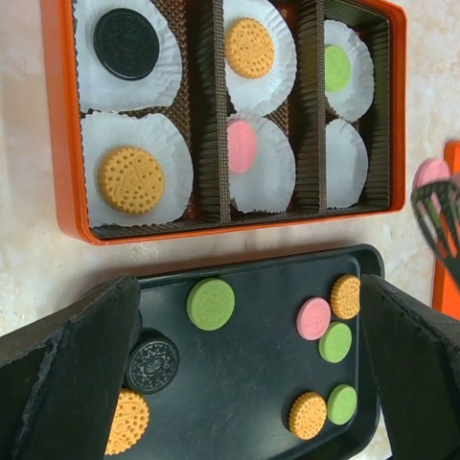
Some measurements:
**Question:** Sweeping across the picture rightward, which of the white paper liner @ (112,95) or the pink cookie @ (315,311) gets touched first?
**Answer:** the white paper liner

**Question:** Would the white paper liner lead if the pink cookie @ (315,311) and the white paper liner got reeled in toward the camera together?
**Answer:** yes

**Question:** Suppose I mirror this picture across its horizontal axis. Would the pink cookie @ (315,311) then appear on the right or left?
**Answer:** right

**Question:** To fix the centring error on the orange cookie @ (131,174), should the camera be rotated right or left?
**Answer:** left

